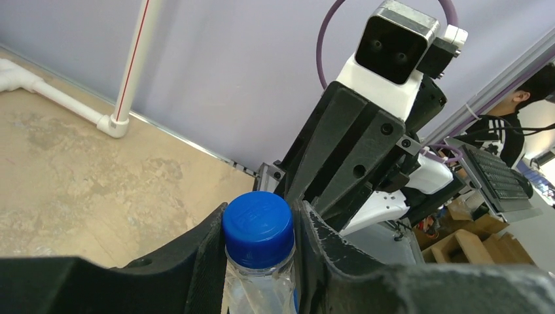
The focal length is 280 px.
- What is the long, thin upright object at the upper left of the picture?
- A white pipe
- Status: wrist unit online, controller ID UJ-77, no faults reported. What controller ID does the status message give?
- The controller ID is UJ-77.
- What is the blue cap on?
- The blue cap is on top of a clear bottle.
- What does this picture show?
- A gripper's dark fingers are around a clear bottle with a blue cap, with a black and white robot arm, a tan surface and a person in the background.
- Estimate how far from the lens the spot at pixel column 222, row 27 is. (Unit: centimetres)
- 57.2 cm
